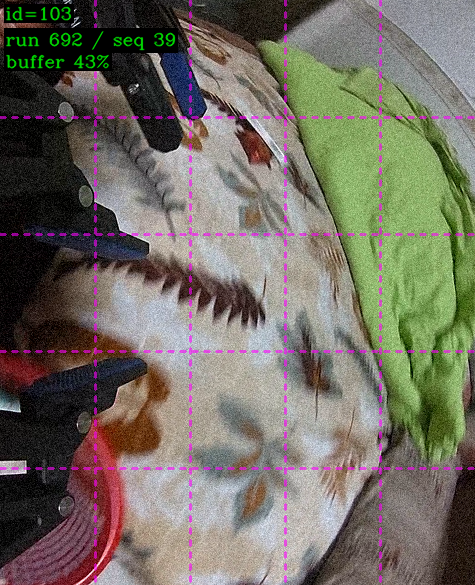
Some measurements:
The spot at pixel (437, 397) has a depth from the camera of 49 cm.
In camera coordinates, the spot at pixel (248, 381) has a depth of 30 cm.
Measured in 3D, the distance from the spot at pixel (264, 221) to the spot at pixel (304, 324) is 16 cm.
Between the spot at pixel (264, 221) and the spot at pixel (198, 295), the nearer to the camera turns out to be the spot at pixel (198, 295).
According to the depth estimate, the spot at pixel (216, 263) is 32 cm from the camera.
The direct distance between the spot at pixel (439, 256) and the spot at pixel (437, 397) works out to 35 cm.
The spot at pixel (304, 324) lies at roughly 41 cm from the camera.
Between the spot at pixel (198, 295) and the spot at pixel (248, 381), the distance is 10 cm.
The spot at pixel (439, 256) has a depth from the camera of 62 cm.
